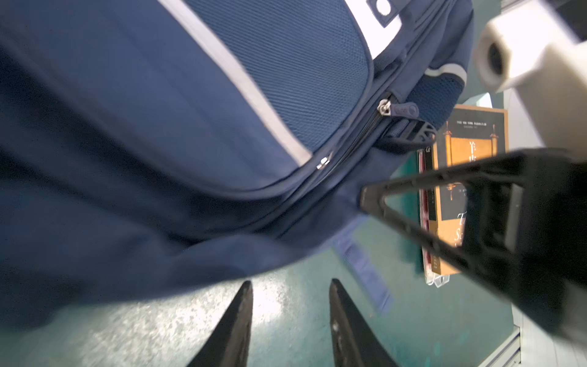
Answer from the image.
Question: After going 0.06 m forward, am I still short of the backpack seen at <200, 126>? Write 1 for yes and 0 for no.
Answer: 0

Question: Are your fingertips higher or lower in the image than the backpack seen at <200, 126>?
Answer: lower

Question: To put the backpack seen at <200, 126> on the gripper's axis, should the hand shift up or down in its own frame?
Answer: up

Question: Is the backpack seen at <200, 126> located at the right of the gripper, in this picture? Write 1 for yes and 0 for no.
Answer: 0

